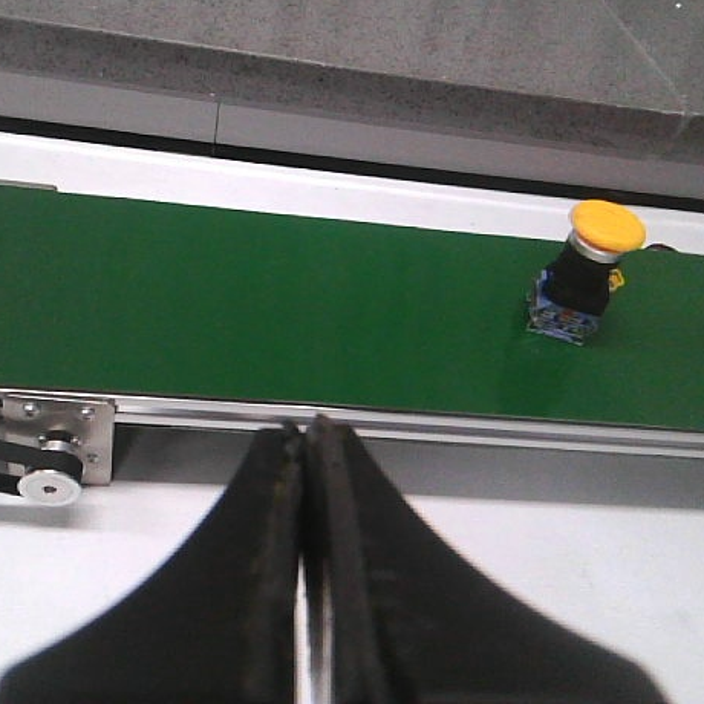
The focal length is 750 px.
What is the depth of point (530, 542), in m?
0.404
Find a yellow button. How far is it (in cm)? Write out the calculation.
Position in the image: (606, 225)
Opposite edges: (571, 215), (645, 237)
Span in pixels = √((645 - 571)² + (237 - 215)²) = 77 px
Real span ≈ 3.9 cm
Depth = focal length · real span / span in pixels = 750 · 3.9 / 77 = 38.0 cm
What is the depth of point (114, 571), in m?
0.356
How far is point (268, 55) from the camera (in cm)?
55.7
